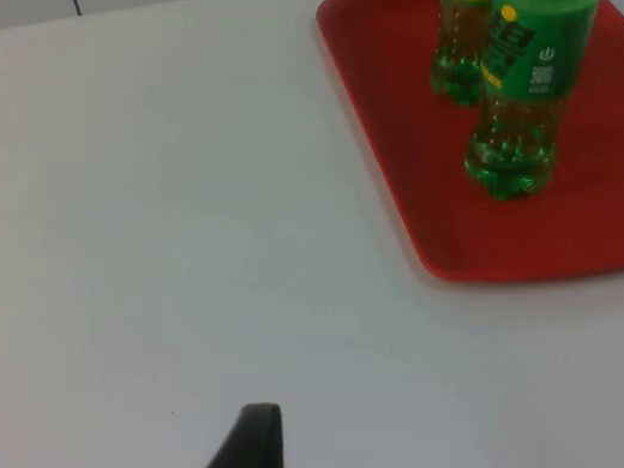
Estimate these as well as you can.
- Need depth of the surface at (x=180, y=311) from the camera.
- Its depth is about 49 centimeters.
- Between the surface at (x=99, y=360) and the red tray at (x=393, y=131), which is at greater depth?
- It's the red tray at (x=393, y=131).
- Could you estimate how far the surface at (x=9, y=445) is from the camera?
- That's 43 centimeters.
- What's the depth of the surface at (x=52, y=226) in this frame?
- It's 55 centimeters away.
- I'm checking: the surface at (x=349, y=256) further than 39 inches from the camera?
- no
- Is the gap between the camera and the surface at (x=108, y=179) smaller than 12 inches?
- no
